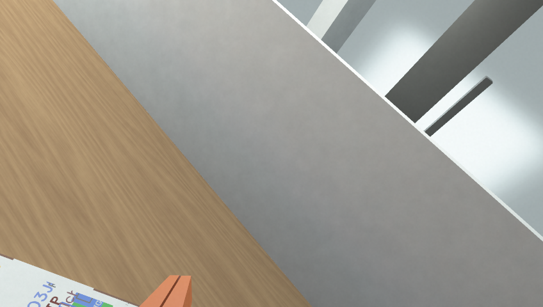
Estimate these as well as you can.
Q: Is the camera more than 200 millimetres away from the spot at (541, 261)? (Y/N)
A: Y.
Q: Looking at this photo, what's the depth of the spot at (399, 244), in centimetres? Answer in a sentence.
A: The spot at (399, 244) has a depth from the camera of 58.6 centimetres.
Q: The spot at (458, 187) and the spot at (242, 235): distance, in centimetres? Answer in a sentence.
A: The spot at (242, 235) lies at a distance from the spot at (458, 187) of about 36.5 centimetres.
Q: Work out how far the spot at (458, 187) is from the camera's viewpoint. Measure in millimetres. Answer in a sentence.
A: The range from the camera to the spot at (458, 187) is 504 millimetres.
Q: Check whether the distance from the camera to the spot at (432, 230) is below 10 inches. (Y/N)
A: N.
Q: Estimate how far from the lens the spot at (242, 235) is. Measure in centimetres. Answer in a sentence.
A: The camera sees the spot at (242, 235) at a depth of 50.2 centimetres.
